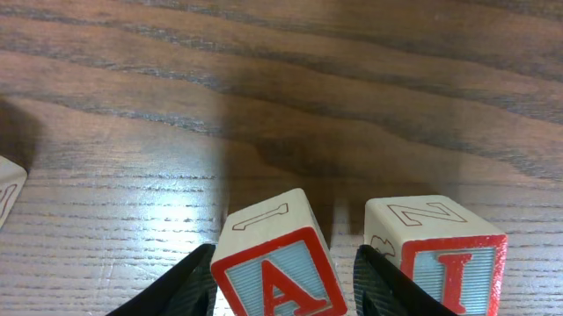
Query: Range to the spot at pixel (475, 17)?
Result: 91mm
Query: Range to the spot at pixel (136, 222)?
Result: 102mm
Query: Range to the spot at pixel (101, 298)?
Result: 108mm
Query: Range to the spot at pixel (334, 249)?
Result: 108mm
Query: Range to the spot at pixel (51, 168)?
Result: 96mm
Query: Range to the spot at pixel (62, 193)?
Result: 98mm
